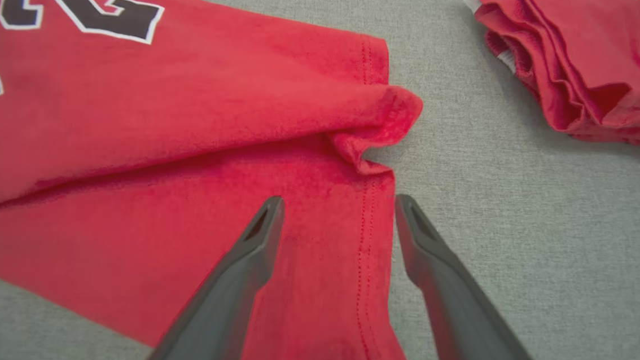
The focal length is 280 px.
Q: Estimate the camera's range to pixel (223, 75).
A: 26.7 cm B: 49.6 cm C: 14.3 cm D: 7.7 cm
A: C: 14.3 cm
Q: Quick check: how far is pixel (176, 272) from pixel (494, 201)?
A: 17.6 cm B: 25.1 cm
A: A: 17.6 cm
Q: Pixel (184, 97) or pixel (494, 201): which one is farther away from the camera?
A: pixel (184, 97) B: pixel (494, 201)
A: B: pixel (494, 201)
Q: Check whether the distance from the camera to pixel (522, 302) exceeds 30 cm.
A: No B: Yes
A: A: No
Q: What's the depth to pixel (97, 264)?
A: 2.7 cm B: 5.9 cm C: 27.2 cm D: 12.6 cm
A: D: 12.6 cm
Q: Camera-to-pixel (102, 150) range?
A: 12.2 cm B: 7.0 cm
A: A: 12.2 cm
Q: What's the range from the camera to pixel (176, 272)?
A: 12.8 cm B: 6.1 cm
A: A: 12.8 cm
